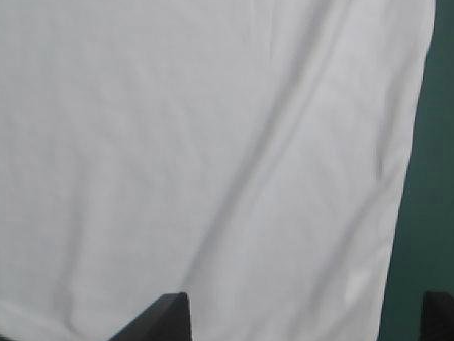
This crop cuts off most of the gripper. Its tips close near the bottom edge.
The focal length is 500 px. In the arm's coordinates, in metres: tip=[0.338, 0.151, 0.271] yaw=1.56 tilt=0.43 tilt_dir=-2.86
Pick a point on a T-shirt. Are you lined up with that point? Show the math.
T-shirt: at (197, 137)
Where the gripper would land: (336, 265)
Error right in the picture ≈ -0.091 m
Error up in the picture ≈ 0.080 m
Picture right, in the arm's axes = (cos(yaw), sin(yaw)) = (cos(1.56), sin(1.56)) = (0.011, 1.000)
Picture up, in the arm's axes = (-sin(yaw), cos(yaw)) = (-1.000, 0.011)
Move = error right · picture right + error up · picture up = -0.091 · (0.011, 1.000) + 0.080 · (-1.000, 0.011) = (-0.081, -0.090) m
Goal = tip + move = (0.338, 0.151) + (-0.081, -0.090) = (0.257, 0.061) m
Distance to move = √((-0.081)² + (-0.090)²) = 0.121 m
Lined up (within 0.02 m)? 0.121 ≥ 0.02, so no
